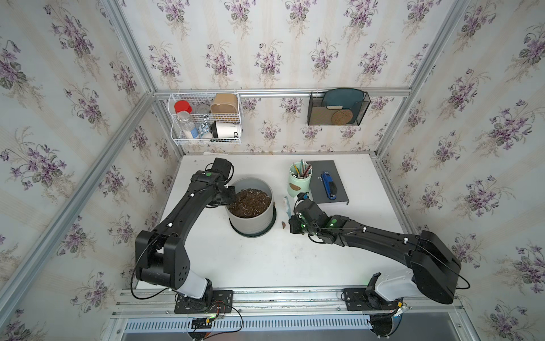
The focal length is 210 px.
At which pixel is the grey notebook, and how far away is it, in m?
(327, 187), 1.010 m
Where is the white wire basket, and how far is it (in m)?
(196, 120), 0.958 m
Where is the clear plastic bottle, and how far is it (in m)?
(186, 123), 0.872 m
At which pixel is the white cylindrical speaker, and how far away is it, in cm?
(218, 130), 93.2 cm
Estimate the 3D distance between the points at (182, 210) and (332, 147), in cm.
98.0
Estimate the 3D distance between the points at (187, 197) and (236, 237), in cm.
43.2
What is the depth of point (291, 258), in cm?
85.3
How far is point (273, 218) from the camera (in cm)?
92.5
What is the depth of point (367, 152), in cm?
127.2
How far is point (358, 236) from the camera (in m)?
0.54
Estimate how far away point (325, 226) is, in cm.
62.3
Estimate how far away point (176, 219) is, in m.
0.47
